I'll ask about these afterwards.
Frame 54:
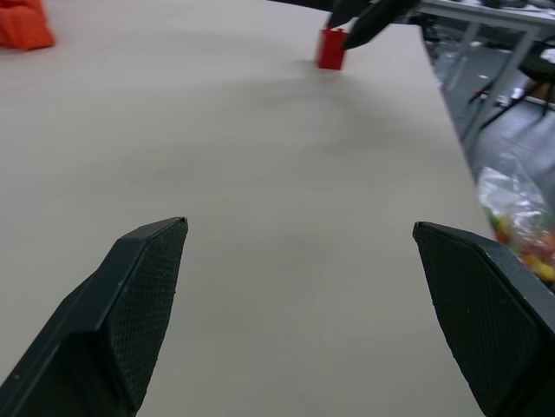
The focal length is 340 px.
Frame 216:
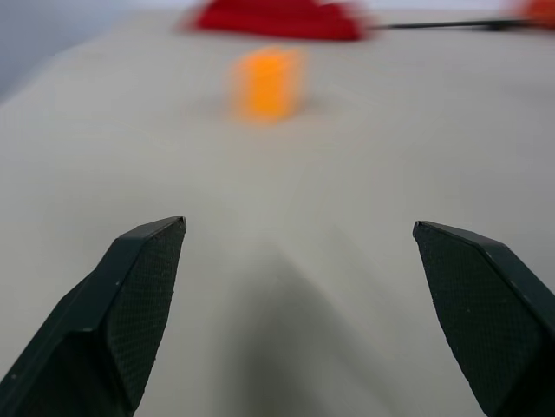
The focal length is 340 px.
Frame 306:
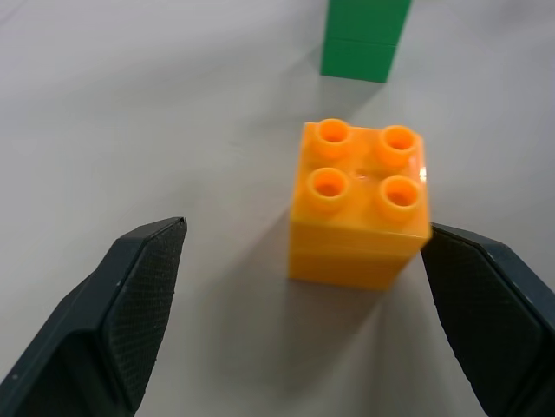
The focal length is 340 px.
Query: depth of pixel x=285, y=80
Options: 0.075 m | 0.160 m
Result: 0.160 m
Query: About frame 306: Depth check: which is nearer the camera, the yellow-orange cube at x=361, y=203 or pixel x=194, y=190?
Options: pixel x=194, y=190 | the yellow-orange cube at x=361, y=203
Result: the yellow-orange cube at x=361, y=203
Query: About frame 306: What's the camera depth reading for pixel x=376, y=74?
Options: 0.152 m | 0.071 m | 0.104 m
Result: 0.152 m
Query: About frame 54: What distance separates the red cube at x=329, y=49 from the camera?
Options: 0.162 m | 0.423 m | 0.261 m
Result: 0.423 m
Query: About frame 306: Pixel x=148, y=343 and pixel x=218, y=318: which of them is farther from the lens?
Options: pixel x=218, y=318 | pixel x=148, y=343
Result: pixel x=218, y=318
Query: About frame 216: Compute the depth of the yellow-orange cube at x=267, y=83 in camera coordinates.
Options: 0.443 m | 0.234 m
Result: 0.234 m
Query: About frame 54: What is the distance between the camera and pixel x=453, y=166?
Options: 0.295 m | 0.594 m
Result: 0.295 m
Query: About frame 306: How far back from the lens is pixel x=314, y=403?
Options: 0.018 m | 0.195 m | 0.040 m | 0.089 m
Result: 0.089 m
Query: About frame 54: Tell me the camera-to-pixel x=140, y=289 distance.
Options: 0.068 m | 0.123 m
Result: 0.068 m
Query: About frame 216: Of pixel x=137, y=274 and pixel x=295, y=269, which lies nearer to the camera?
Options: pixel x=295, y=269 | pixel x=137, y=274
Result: pixel x=137, y=274
